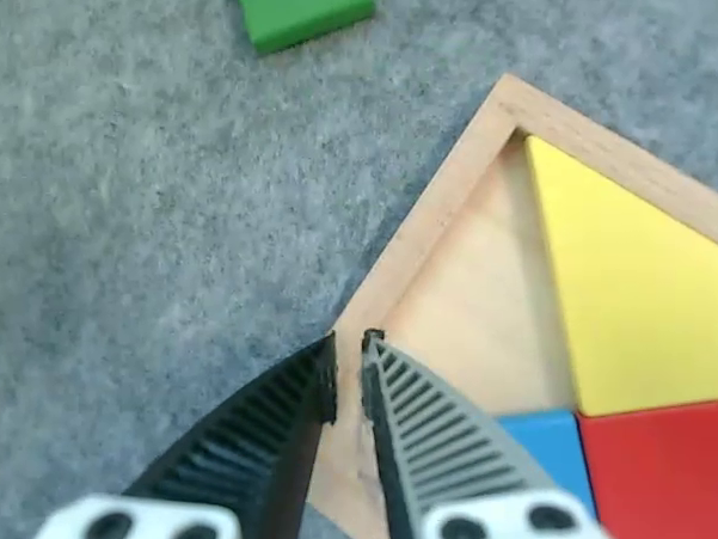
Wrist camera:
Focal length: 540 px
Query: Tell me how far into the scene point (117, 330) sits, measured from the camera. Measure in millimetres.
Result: About 165 mm.
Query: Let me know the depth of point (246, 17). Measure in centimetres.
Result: 15.0 cm.
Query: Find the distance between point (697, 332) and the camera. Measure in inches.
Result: Looks like 4.9 in.
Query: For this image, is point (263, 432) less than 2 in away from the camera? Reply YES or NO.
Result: NO
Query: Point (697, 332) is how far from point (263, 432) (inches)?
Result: They're about 3.9 in apart.
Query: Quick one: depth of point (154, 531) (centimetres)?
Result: The depth is 7.0 cm.
